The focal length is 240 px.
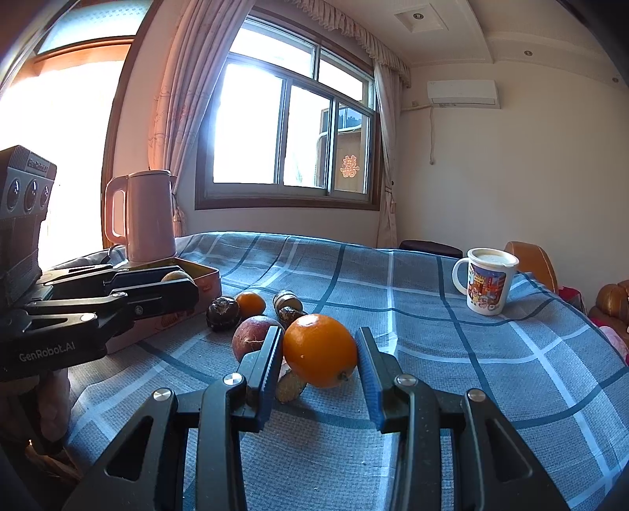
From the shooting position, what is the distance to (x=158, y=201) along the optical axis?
0.47 meters

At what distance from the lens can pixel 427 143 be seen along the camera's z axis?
7.114 ft

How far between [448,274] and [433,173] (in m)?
2.29

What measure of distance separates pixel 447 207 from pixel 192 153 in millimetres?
2316

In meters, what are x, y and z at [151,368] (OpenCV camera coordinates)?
(-0.159, 0.093, 0.178)

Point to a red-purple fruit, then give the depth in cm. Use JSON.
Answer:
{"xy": [252, 338], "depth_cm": 18.8}

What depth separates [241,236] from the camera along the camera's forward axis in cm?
58.0

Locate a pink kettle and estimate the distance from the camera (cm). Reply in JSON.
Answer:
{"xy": [144, 216], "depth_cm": 44.9}

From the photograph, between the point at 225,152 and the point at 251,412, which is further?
the point at 225,152

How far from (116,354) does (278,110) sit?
5.898ft

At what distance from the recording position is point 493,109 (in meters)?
1.53

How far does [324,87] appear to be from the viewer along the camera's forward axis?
1601 mm

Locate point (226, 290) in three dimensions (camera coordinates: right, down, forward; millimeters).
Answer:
(-154, 33, 388)

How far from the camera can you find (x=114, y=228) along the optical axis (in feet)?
2.91

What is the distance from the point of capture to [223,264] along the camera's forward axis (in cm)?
50.5

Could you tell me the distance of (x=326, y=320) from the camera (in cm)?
11.6

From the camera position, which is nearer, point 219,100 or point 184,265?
point 184,265

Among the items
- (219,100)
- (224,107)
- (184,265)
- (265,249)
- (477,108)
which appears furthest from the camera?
(477,108)

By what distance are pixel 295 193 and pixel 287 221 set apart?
24.1cm
